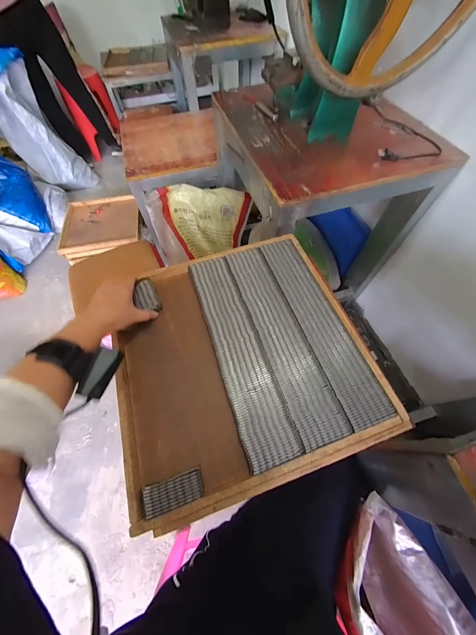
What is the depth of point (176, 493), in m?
0.30
